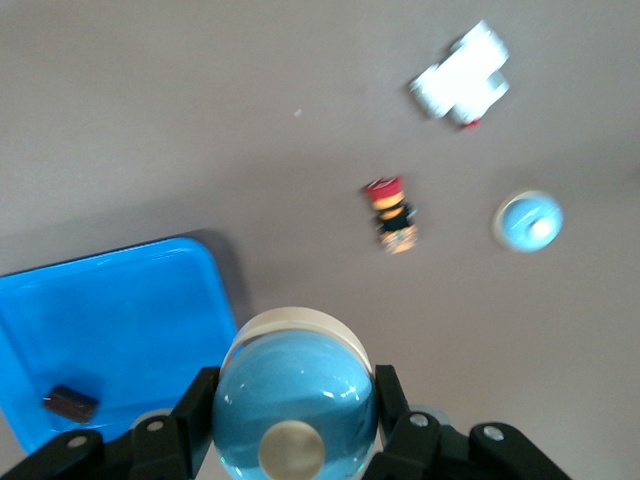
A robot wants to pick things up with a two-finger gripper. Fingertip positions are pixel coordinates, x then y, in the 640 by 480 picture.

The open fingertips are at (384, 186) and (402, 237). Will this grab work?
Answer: No

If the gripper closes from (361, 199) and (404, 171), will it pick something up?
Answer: Yes

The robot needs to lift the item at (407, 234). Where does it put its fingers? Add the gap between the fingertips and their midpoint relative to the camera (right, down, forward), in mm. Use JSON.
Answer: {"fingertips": [[367, 220], [420, 203]], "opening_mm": 61, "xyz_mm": [79, -32, 428]}

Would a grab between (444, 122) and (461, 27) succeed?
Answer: Yes

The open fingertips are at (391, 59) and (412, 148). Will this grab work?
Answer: No

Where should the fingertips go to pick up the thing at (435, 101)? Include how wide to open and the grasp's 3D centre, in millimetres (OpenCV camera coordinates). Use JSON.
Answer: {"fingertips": [[449, 38], [470, 128]], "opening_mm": 90, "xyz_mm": [139, -158, 388]}

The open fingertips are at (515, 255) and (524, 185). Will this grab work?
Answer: Yes

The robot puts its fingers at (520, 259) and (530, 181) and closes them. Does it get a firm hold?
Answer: Yes

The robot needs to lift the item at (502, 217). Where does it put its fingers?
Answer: [[504, 252], [544, 187]]

